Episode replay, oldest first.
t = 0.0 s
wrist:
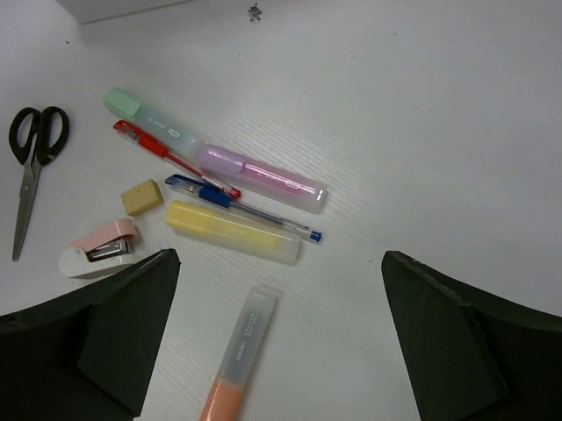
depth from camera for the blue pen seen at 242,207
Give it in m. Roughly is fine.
0.30 metres

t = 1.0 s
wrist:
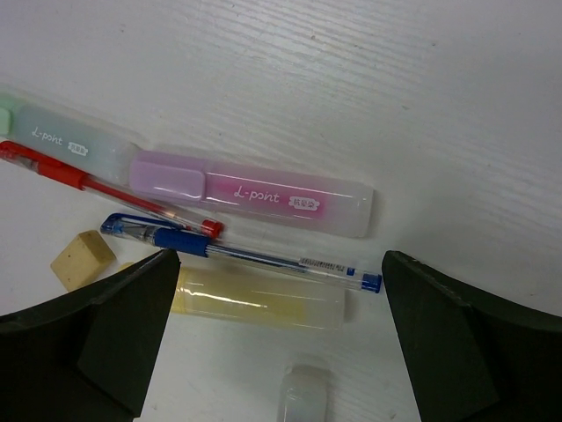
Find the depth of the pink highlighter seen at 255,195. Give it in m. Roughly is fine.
0.15 metres

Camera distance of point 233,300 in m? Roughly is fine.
0.16 metres

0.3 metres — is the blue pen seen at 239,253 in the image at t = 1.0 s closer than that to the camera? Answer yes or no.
Yes

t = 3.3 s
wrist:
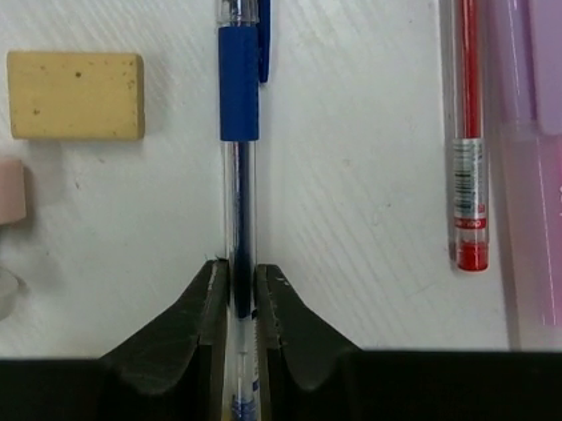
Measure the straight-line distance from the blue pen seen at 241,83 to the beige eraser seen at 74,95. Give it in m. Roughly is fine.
0.04 metres

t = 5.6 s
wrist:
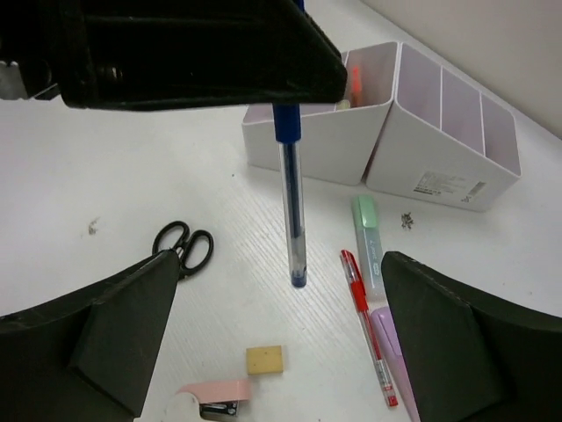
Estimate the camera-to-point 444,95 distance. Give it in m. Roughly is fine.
0.36 metres

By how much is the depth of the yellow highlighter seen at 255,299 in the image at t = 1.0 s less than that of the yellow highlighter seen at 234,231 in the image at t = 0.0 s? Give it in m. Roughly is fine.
0.12 metres

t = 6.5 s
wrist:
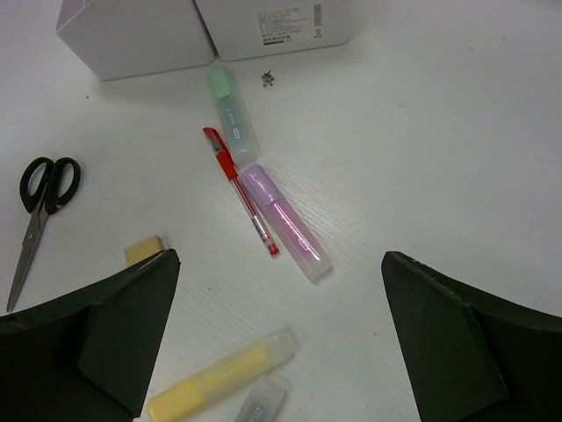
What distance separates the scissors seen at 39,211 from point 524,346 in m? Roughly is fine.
0.40 metres

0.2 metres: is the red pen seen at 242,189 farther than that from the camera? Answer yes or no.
Yes

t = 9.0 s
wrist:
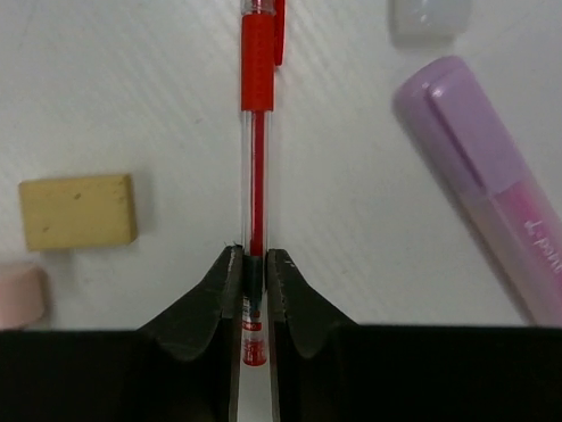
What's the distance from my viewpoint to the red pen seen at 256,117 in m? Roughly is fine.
0.14 metres

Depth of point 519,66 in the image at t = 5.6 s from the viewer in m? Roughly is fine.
0.45 metres

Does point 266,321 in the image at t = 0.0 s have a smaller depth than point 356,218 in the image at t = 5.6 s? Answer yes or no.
Yes

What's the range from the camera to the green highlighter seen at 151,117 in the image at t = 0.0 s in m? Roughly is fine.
0.32 metres

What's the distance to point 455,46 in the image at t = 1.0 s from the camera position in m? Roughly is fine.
0.13 metres

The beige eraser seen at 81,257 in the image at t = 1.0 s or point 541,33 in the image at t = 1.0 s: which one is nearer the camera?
Point 541,33 in the image at t = 1.0 s

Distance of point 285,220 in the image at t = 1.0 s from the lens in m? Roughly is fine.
0.16 metres

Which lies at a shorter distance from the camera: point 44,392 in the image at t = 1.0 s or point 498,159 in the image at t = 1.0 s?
Point 44,392 in the image at t = 1.0 s

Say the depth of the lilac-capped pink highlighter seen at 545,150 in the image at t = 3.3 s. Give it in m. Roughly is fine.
0.14 metres

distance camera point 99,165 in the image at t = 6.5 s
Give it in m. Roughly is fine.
0.36 metres

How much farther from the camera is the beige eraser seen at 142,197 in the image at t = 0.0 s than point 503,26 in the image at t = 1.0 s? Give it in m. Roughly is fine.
0.18 metres

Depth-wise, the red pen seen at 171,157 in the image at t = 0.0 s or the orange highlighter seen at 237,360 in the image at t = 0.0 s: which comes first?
The orange highlighter

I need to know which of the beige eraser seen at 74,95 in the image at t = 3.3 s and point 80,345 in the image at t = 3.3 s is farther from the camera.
Point 80,345 in the image at t = 3.3 s

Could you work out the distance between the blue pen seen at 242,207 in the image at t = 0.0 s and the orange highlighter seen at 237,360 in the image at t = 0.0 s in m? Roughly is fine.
0.12 metres

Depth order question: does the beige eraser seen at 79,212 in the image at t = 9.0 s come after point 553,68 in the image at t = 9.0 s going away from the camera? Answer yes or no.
No

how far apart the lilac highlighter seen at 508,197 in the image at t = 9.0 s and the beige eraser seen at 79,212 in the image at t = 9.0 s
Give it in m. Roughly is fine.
0.13 metres

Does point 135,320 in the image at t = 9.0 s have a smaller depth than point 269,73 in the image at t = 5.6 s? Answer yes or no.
No

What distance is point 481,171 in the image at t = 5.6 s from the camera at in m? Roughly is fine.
0.34 metres

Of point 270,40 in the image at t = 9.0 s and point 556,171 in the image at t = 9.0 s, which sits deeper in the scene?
Point 556,171 in the image at t = 9.0 s

